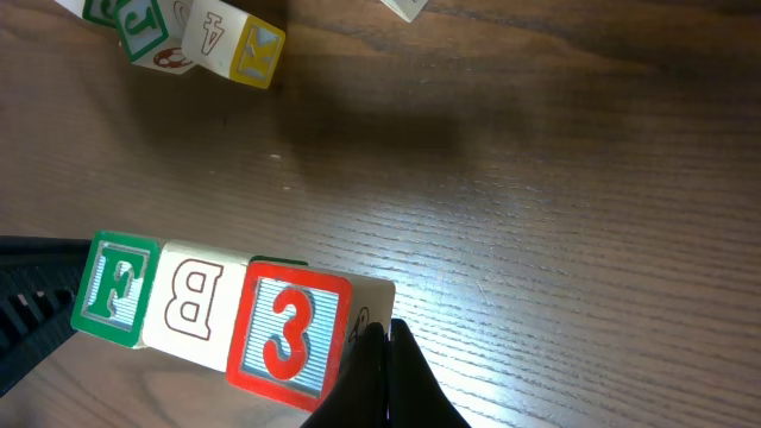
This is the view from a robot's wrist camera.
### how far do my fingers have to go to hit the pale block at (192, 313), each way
Left 47 millimetres, up 7 millimetres, forward 6 millimetres.

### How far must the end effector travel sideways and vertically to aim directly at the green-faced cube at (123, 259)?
Left 73 millimetres, up 13 millimetres.

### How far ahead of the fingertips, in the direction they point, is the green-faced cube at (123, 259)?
About 23 millimetres.

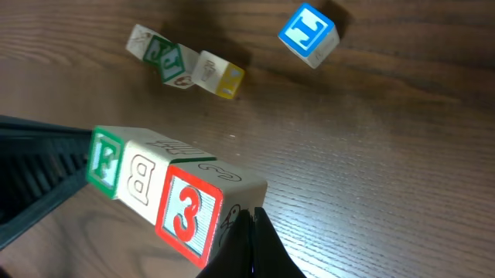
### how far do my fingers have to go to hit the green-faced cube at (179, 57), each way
Left 61 millimetres, up 43 millimetres, forward 167 millimetres.

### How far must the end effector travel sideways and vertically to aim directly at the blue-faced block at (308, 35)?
Right 43 millimetres, up 64 millimetres.

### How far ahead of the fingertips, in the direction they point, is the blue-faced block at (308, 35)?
About 118 millimetres.

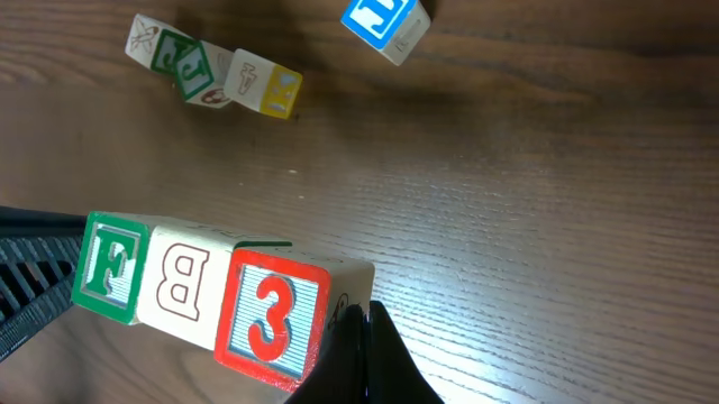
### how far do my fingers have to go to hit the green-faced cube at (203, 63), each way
Left 96 millimetres, up 55 millimetres, forward 168 millimetres.

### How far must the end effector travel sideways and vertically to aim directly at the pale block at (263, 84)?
Left 54 millimetres, up 45 millimetres.

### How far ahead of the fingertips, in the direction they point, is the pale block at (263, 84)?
About 143 millimetres.

